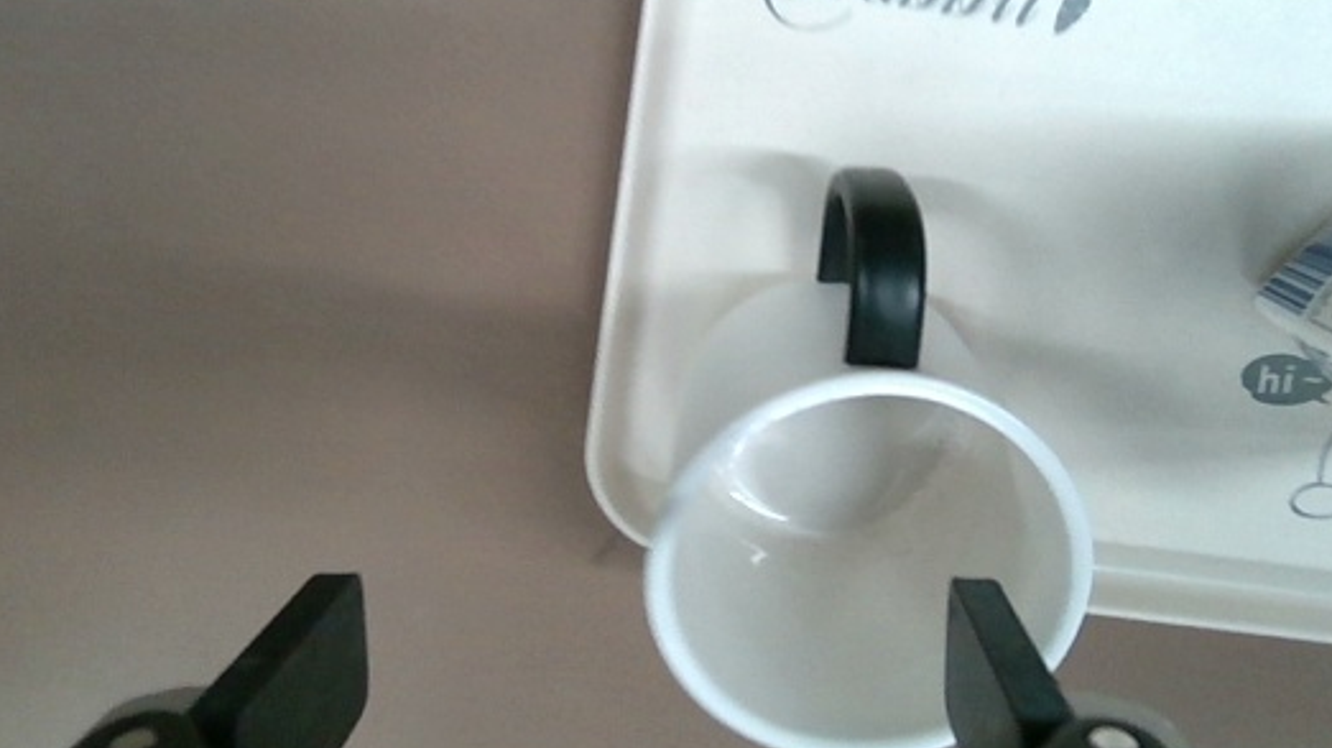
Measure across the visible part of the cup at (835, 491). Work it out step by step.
True size ~ 8.3 cm
Edges: (646, 596), (994, 403)
Apparent size = sqrt((994 - 646)**2 + (596 - 403)**2) = 398 px
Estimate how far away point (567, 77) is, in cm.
26.6
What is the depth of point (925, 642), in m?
0.243
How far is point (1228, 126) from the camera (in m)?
0.267
